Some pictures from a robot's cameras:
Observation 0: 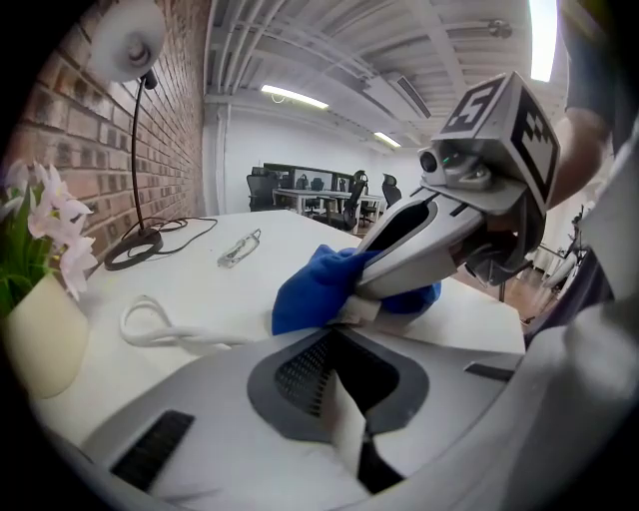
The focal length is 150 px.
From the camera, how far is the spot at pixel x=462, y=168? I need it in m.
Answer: Approx. 0.074 m
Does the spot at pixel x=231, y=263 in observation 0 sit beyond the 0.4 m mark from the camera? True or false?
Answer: False
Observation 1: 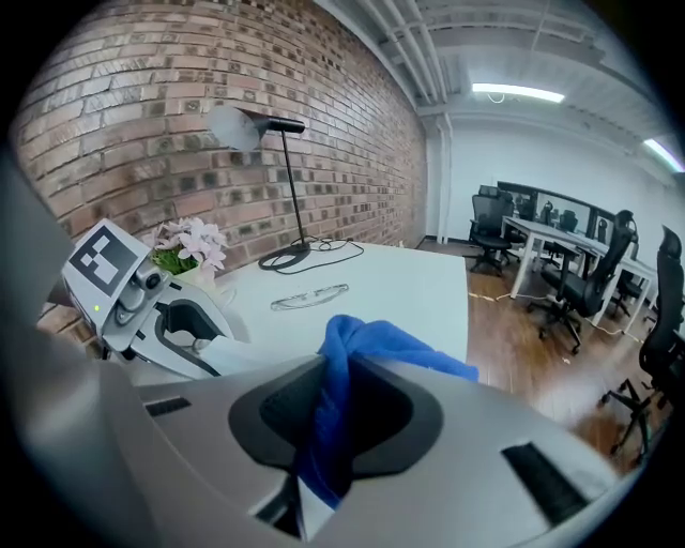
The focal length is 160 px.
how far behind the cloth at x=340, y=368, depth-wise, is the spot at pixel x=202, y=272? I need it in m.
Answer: Approx. 0.194 m
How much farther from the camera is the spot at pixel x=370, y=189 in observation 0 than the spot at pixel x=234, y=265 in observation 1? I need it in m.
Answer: 4.302 m
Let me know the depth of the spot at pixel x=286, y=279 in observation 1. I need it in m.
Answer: Approx. 0.382 m
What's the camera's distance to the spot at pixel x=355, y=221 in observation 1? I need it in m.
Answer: Approx. 1.008 m
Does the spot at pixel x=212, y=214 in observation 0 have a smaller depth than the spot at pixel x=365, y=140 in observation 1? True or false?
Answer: False
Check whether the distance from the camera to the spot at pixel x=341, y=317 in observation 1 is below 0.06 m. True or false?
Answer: False
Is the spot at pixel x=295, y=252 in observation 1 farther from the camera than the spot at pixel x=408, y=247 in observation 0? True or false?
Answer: True
